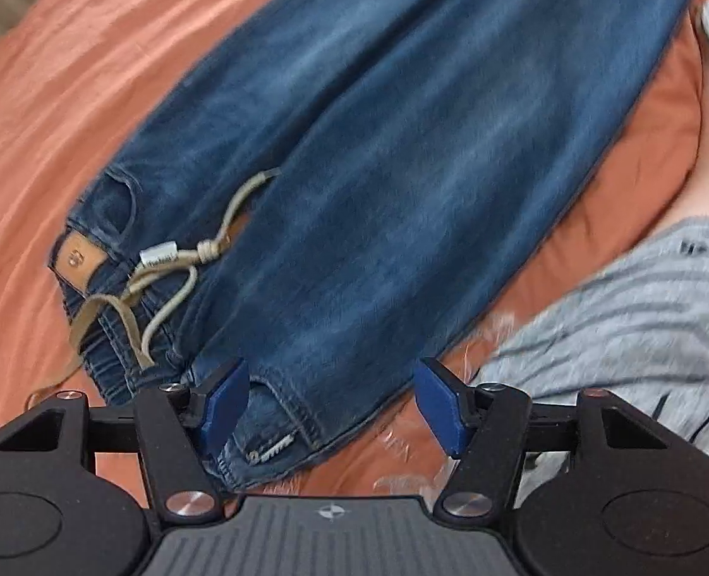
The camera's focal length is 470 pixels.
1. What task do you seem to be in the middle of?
I seem to be handling or folding a piece of clothing laid out on a fabric surface.
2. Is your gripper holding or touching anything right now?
My gripper's jaws are open and don't appear to be holding anything.
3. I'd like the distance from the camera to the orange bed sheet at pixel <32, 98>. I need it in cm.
Roughly 59 cm from the viewpoint.
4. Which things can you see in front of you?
I can see blue denim trousers with a beige drawstring, an orange sheet, grey striped fabric at the right, and my black gripper with blue pads.
